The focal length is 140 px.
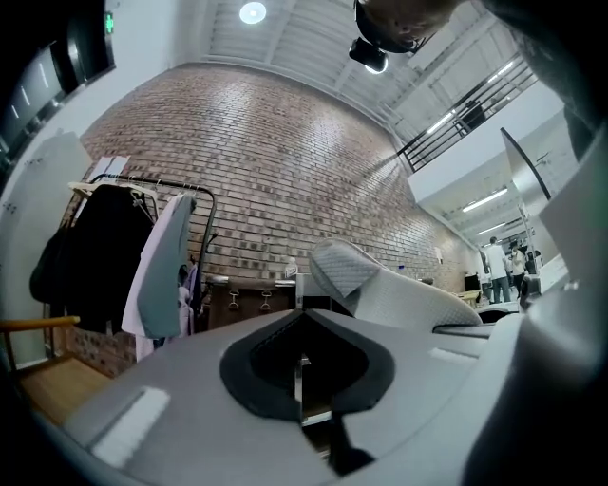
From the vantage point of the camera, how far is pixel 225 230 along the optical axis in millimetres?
866

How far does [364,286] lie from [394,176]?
286.5 centimetres

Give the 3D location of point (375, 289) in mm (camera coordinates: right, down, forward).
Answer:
(107, 73, 194)

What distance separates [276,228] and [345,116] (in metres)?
3.032

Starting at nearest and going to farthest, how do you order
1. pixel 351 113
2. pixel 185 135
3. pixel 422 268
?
pixel 185 135 < pixel 422 268 < pixel 351 113

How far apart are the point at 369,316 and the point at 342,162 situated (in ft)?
6.087

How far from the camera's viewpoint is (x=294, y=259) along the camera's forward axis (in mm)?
790

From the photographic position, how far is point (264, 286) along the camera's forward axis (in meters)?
0.444

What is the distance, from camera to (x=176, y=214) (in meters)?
0.400

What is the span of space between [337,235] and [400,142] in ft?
13.691

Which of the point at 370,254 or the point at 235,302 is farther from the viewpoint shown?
the point at 370,254

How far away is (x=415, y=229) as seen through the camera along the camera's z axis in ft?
6.468

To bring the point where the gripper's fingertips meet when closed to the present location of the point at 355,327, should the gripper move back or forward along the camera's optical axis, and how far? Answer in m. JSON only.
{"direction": "back", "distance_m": 0.036}

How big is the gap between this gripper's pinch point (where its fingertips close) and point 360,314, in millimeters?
138

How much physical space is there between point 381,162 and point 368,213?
1.423 meters

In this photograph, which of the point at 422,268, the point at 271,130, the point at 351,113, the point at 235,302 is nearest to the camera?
the point at 235,302

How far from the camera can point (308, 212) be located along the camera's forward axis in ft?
3.866

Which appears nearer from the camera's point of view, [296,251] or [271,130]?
[296,251]

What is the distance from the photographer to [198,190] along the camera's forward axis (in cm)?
66.8

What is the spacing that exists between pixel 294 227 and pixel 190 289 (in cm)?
77.5

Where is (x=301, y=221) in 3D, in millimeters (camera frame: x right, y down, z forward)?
(-18, -146, 1123)

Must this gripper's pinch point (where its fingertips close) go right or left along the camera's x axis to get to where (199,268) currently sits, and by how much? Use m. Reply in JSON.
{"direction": "left", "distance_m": 0.474}

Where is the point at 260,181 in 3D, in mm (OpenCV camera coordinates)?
(-347, -470, 1081)

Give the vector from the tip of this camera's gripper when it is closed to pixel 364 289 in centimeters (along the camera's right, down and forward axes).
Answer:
(8.6, 2.3, 9.6)

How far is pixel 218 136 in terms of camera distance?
104.5cm

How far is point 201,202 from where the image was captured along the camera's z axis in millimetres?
844

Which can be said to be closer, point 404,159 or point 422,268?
point 422,268
